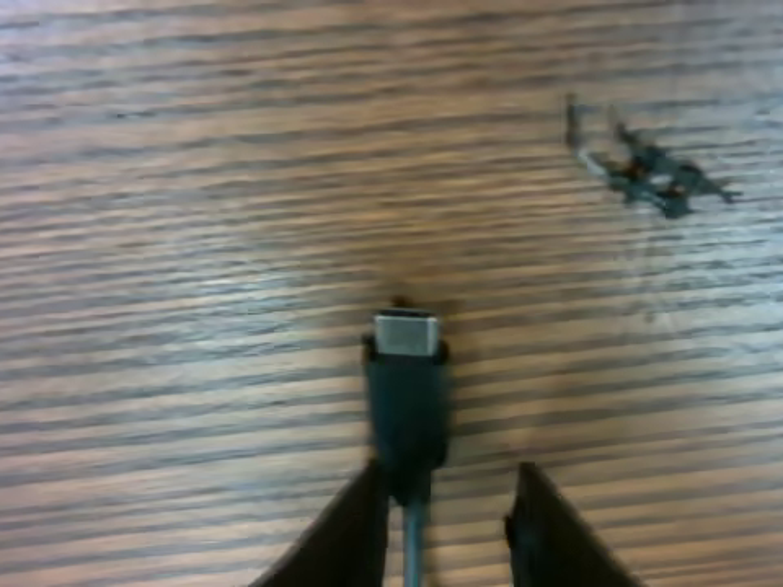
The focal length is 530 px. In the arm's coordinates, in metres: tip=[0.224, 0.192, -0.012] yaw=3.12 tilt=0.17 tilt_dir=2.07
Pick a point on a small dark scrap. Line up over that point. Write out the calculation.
Small dark scrap: pixel (645, 168)
Going straight down, the gripper lands at: (450, 479)
Offset right in the picture ~ 0.025 m
Offset up in the picture ~ 0.058 m
Picture right, in the arm's axes = (cos(yaw), sin(yaw)) = (cos(3.12), sin(3.12)) = (-1.000, 0.022)
Picture up, in the arm's axes = (-sin(yaw), cos(yaw)) = (-0.022, -1.000)
Move = offset right * picture right + offset up * picture up = 0.025 * (-1.000, 0.022) + 0.058 * (-0.022, -1.000) = (-0.026, -0.057) m
New position = tip + move = (0.224, 0.192) + (-0.026, -0.057) = (0.198, 0.135) m
Distance to move = sqrt((-0.026)**2 + (-0.057)**2) = 0.063 m
Already lined up (within 0.02 m)? 0.063 >= 0.02, so no
